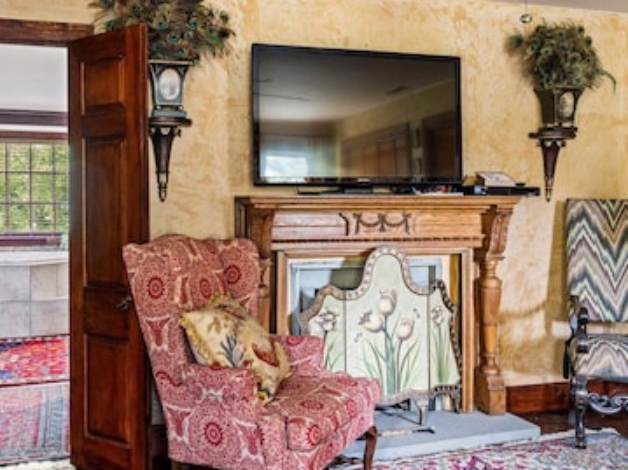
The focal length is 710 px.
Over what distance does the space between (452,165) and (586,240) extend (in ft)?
3.07

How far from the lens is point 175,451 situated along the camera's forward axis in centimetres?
292

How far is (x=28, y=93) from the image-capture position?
290 inches

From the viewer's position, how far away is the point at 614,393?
4690 mm

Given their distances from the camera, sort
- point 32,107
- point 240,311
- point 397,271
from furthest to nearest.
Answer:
point 32,107
point 397,271
point 240,311

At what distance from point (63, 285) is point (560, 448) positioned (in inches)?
194

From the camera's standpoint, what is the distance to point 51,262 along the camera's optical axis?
6.88 metres

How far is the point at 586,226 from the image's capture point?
4330mm

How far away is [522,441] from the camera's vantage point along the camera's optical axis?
388 centimetres

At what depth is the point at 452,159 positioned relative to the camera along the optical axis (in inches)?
168

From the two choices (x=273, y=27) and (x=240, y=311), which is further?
(x=273, y=27)

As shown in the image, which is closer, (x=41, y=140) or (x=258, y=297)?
(x=258, y=297)

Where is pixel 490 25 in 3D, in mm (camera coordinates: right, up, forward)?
(1098, 1305, 4435)

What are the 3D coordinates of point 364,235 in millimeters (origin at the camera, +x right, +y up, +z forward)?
(284, 0, 4011)

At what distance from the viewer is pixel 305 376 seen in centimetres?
323

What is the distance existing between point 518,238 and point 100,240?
2.57 m

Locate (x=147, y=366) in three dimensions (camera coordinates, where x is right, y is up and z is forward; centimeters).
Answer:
(-77, -61, 333)

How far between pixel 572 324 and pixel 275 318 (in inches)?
67.5

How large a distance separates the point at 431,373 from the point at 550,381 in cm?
103

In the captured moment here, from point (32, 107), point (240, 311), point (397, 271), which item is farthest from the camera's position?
point (32, 107)

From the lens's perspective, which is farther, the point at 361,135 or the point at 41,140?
the point at 41,140

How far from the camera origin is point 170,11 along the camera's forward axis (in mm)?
3623

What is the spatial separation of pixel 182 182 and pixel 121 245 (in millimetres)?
631
